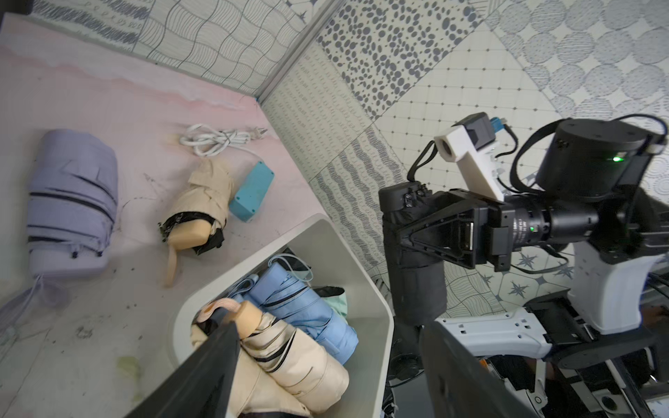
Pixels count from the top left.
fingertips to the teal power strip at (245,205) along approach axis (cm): 33.4
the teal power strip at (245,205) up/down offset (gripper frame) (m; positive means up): -0.116
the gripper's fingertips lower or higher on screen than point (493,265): lower
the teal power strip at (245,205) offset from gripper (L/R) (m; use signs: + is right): -0.160
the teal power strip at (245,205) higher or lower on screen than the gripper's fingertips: higher
